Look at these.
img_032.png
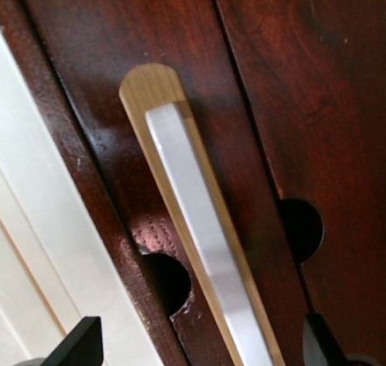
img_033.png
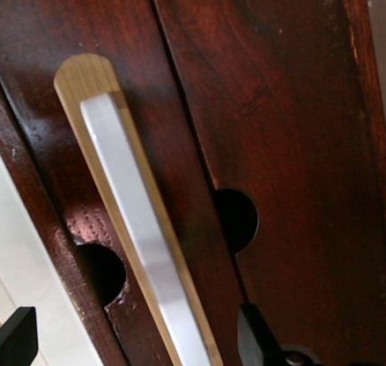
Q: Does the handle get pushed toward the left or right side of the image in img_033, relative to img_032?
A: left
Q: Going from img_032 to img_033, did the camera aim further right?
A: yes
